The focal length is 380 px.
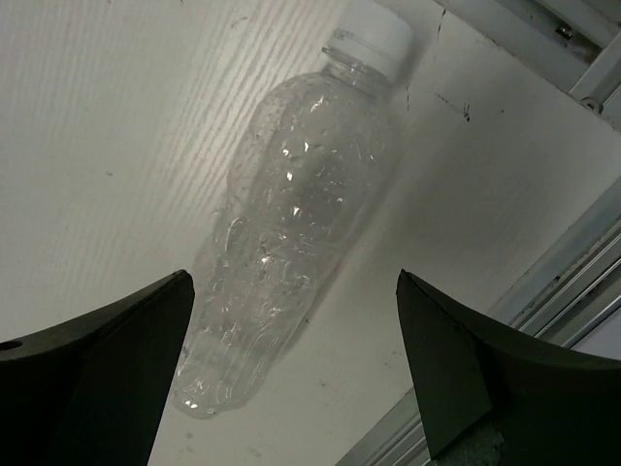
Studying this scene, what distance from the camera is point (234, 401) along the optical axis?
27.2 centimetres

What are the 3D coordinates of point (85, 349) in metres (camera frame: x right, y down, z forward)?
(-0.047, 0.023, 0.079)

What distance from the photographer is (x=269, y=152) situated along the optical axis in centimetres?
20.1

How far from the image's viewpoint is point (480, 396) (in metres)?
0.078

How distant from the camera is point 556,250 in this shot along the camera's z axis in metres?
0.207

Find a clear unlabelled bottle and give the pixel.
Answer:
(290, 222)

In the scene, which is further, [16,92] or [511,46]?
[16,92]

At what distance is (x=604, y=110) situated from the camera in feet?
0.618

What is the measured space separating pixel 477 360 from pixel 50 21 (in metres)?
0.244

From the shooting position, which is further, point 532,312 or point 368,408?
point 368,408

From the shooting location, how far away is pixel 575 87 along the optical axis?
18.8 cm

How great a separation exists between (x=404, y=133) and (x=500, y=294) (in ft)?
0.362

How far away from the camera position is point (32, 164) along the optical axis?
0.223m

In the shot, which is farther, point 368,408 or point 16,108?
point 368,408

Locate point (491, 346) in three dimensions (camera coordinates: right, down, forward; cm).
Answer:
(3.7, 2.2, 7.8)

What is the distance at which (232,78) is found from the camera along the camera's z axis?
192mm

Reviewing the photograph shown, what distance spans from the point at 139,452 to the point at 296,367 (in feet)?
0.524

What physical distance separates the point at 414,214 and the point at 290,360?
0.128 metres
